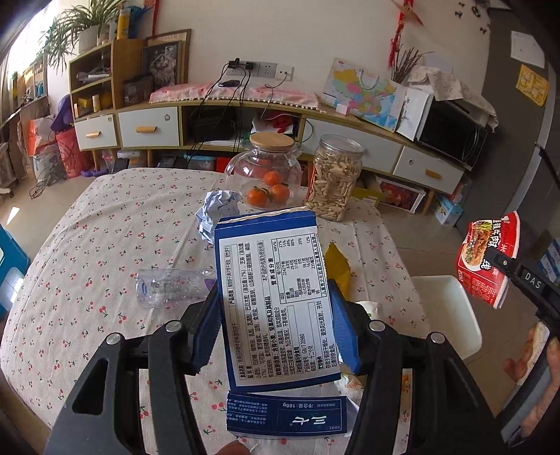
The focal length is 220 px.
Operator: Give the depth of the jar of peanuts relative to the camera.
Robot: 35.5 cm
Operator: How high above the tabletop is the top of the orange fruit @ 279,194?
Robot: 4.3 cm
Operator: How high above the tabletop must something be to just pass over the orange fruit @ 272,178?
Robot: 6.9 cm
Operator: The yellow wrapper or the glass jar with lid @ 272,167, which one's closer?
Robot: the yellow wrapper
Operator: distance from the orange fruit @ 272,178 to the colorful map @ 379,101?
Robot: 91.2 cm
